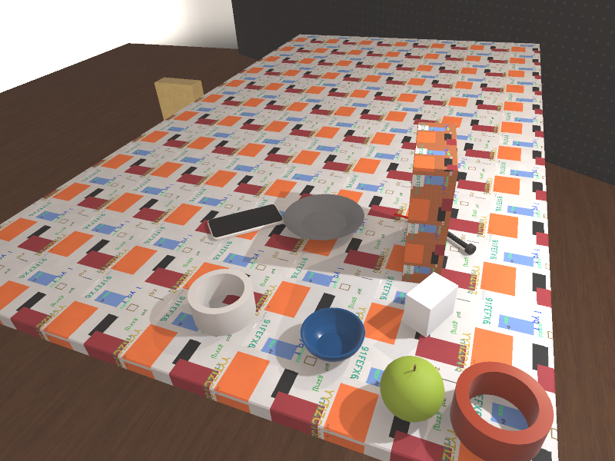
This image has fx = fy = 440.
**Question:** How long would a straight line from the spot at pixel (240, 320) to the plate seen at (324, 217) be? Reply in plain English.
**Answer:** 31.7 centimetres or so.

**Question:** I'd like to know the distance between the spot at pixel (211, 225) and the spot at pixel (260, 223). Reply in plain English.
**Answer:** ~10.0 centimetres

**Question:** Which is at a greater distance from the camera, the spot at pixel (357, 226) or the box seen at (430, 200)? Reply in plain English.
**Answer:** It would be the spot at pixel (357, 226).

**Question:** Would the plate seen at (324, 217) be farther from the viewpoint than the spot at pixel (240, 320)? Yes or no?
**Answer:** Yes

**Question:** How far off is the spot at pixel (357, 226) from the box seen at (430, 200)? Reply in plain English.
**Answer:** 22.2 centimetres or so.

